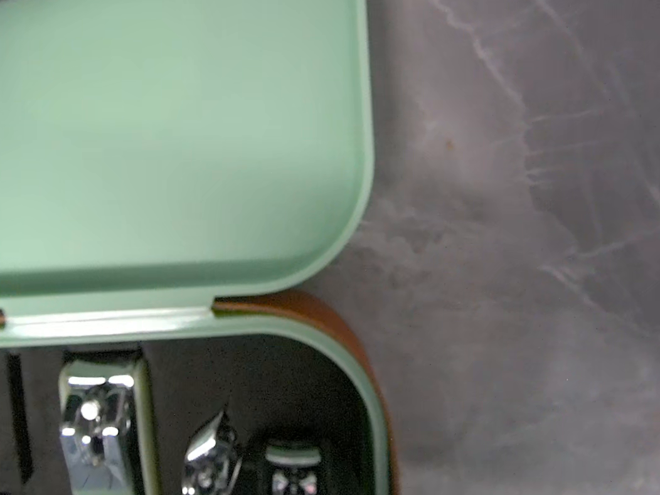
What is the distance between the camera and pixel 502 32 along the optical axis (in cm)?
9.8

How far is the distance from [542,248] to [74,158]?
0.347ft

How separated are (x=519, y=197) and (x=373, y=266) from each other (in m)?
0.04

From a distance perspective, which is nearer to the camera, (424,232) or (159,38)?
(159,38)

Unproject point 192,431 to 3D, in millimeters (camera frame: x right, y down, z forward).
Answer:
(-32, 40, 97)

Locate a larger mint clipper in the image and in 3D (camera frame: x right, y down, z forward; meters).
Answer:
[110,478], at (-0.050, 0.049, 0.093)

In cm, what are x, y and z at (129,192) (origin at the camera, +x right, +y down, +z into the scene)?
(-4.2, -1.1, 8.3)

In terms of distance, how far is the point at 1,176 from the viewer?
7.8 cm

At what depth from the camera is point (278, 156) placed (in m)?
0.09

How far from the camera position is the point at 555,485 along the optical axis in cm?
11.6

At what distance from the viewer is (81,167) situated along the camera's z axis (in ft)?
0.27

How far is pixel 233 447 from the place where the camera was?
0.10 metres

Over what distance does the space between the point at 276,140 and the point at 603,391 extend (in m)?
0.10

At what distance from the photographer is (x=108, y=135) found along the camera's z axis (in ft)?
0.27

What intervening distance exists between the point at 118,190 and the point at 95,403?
0.04 m

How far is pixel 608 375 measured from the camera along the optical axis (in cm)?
11.3

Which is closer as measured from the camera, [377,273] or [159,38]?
[159,38]
